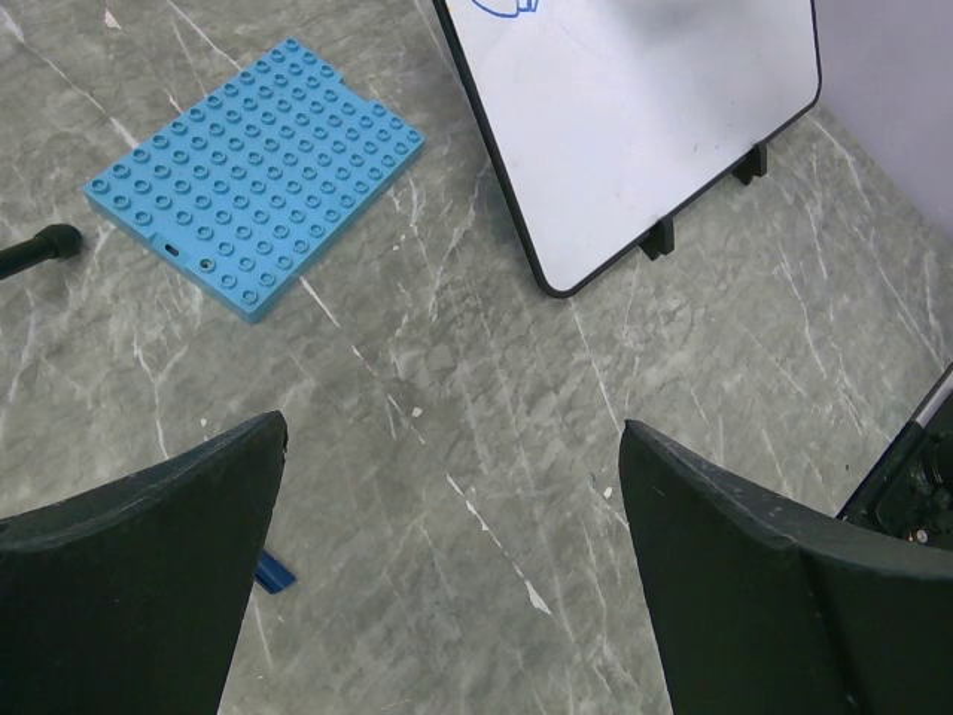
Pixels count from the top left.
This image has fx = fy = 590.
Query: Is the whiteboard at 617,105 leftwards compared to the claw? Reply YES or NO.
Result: NO
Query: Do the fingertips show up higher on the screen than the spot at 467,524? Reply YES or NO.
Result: YES
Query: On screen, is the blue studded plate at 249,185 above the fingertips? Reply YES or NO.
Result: YES
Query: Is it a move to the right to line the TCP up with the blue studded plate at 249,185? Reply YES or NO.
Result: NO
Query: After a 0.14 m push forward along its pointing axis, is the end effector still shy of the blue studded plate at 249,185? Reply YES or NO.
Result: YES
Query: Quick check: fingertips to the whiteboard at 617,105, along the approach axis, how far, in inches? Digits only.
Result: 12.8
